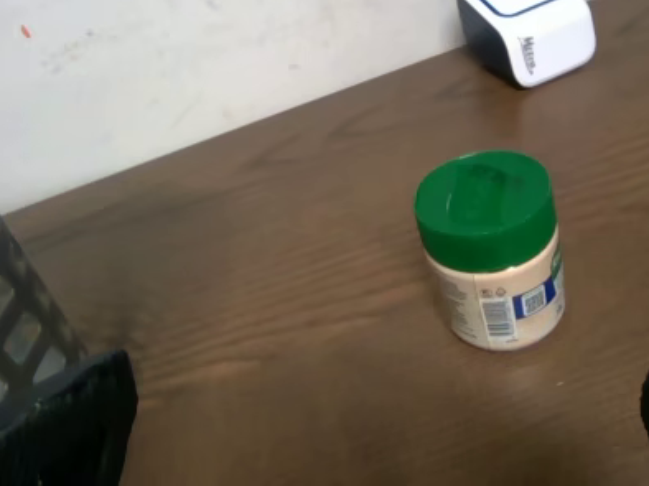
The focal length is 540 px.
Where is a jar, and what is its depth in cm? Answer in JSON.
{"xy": [485, 208], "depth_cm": 24.6}
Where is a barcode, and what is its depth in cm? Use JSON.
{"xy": [496, 307], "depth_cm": 25.6}
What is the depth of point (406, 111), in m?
0.53
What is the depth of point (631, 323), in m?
0.27
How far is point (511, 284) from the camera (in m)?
0.25
